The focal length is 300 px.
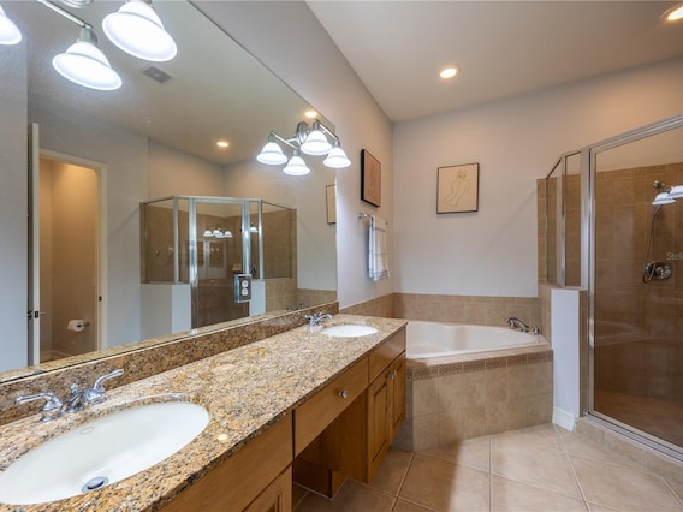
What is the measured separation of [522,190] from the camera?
2875 mm

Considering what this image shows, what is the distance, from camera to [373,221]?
8.45 feet

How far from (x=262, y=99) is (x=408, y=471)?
2182 millimetres

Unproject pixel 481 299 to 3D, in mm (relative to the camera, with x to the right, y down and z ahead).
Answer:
(1346, 428, 2988)

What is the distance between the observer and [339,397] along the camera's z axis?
3.49 feet

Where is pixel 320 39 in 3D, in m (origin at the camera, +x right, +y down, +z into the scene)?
(-0.15, -1.44, 1.97)

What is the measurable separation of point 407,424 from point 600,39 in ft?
9.65

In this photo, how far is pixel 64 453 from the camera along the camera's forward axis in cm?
62

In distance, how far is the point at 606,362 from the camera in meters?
2.34

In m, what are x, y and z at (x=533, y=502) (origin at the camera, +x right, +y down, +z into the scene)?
(0.92, 1.20, 1.51)

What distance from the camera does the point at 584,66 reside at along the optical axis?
98.2 inches

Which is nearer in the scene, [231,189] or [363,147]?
[231,189]

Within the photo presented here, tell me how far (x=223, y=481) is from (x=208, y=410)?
20 centimetres

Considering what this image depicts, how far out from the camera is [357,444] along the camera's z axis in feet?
4.46

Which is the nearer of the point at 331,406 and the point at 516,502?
the point at 331,406

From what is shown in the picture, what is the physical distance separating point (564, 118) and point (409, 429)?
289 centimetres

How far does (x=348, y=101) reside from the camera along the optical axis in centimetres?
234

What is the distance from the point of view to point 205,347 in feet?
3.76

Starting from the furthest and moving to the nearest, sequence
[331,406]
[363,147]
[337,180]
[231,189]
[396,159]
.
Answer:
[396,159] → [363,147] → [337,180] → [231,189] → [331,406]

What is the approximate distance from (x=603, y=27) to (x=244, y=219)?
265 cm

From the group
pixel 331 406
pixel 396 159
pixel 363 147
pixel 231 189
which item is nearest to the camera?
pixel 331 406

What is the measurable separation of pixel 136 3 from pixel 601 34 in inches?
110

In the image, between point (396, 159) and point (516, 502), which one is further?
point (396, 159)
